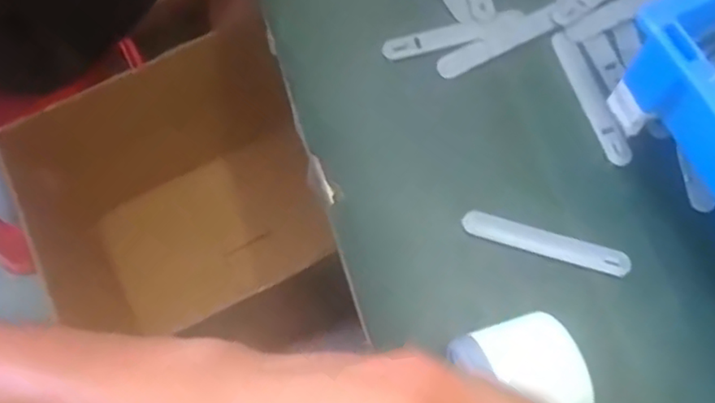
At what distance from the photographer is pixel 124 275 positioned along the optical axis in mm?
874

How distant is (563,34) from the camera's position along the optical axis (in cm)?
40.6

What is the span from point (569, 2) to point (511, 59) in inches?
2.21

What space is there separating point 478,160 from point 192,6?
19.13 inches

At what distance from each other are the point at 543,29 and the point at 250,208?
58.5 cm

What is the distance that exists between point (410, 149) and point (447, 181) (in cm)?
3.0

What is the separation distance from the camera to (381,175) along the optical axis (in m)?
0.385

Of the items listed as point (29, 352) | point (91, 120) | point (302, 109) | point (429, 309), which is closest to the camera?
point (29, 352)

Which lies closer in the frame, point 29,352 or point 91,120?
point 29,352

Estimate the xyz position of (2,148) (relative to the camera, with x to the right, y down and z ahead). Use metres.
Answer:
(-0.351, -0.052, 0.630)

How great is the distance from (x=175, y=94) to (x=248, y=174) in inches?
7.62

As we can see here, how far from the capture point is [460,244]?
368mm

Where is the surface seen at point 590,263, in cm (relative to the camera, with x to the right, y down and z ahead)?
(13.1, 3.5, 35.8)

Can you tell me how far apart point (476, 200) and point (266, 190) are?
564mm

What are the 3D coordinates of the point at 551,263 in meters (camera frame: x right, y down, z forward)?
(0.109, 0.035, 0.359)

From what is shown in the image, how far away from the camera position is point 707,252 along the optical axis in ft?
1.175

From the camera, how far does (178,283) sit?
3.017 ft

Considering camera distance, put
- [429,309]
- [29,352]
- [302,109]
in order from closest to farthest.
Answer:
[29,352]
[429,309]
[302,109]

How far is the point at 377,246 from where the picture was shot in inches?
14.57

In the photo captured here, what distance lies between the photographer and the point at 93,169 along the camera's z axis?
28.89 inches

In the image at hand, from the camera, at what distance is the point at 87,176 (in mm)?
737

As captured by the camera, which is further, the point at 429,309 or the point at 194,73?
the point at 194,73
